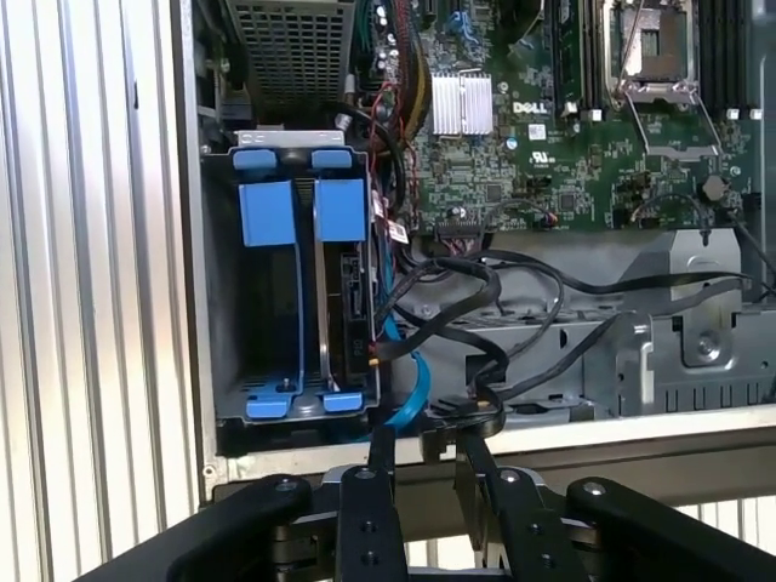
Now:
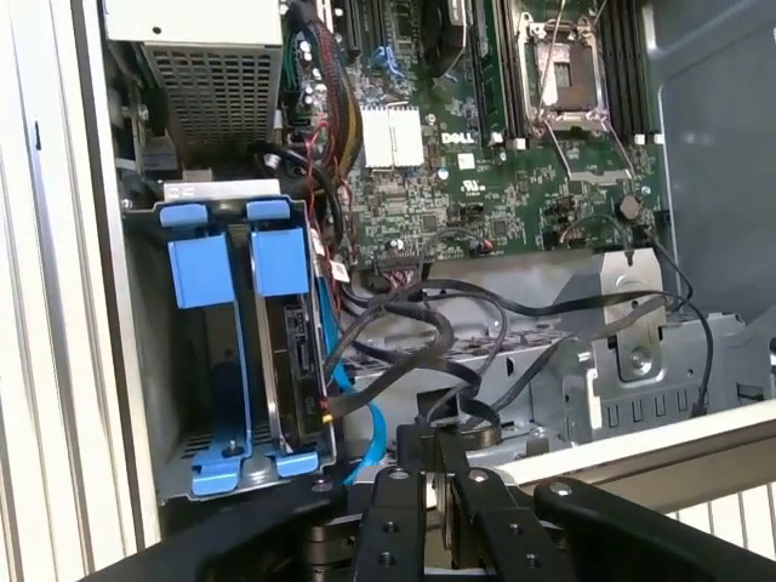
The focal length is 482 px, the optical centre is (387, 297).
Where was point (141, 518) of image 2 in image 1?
[201, 435]
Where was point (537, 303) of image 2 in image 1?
[600, 281]
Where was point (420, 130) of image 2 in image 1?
[491, 98]
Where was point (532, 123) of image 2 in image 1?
[612, 94]
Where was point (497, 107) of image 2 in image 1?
[574, 76]
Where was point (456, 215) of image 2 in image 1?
[522, 186]
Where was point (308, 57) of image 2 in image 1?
[384, 22]
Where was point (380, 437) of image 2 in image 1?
[422, 387]
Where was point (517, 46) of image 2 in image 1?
[601, 12]
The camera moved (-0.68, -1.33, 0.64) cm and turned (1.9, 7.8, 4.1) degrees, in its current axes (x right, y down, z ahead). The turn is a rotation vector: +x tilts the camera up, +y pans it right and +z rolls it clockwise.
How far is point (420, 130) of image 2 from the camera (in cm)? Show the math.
Same point in image 1: (491, 98)
Lens distortion: small
Without the rotation = (491, 98) rotated by (-1.9, -7.8, -4.1) degrees = (410, 115)
Parallax in y = 115 - 130 = -15 px
Pixels from centre = 115 - 297 = -182 px
Depth = (focal length × move down - pixels from centre × move ahead) / parallax = (482 × (-1.33) - (-182) × 0.64) / (-15) = (-641.06 - (-116.48)) / (-15) = -524.58 / (-15) = 35.0 cm
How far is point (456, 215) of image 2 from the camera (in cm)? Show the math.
Same point in image 1: (522, 186)
Lens distortion: small
Without the rotation = (522, 186) rotated by (-1.9, -7.8, -4.1) degrees = (445, 199)
Parallax in y = 199 - 215 = -16 px
Pixels from centre = 199 - 297 = -98 px
Depth = (focal length × move down - pixels from centre × move ahead) / parallax = (482 × (-1.33) - (-98) × 0.64) / (-16) = (-641.06 - (-62.72)) / (-16) = -578.34 / (-16) = 36.1 cm
